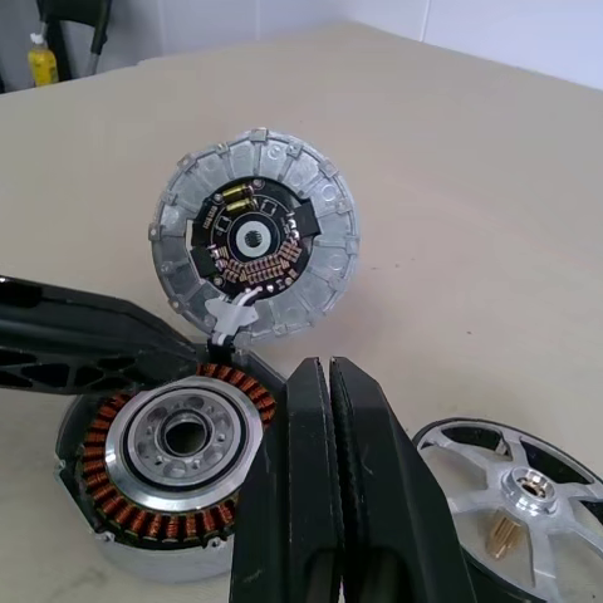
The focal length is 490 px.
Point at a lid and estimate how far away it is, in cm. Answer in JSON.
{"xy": [255, 233], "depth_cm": 21.2}
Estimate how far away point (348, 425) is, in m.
0.075
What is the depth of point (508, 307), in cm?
26.9
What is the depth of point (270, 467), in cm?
6.9
